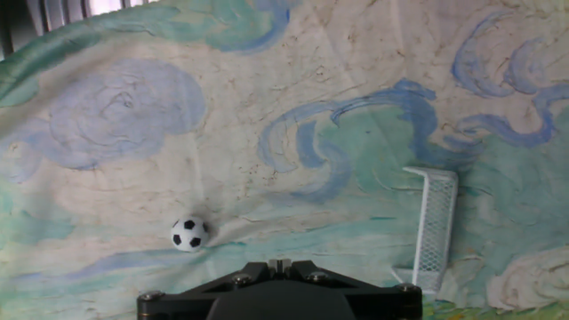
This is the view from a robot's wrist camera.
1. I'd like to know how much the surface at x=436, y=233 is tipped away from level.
about 38°
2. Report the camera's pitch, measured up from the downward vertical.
about 5°
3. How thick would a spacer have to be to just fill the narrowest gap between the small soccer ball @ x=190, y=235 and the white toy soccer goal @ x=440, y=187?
about 18.7 cm
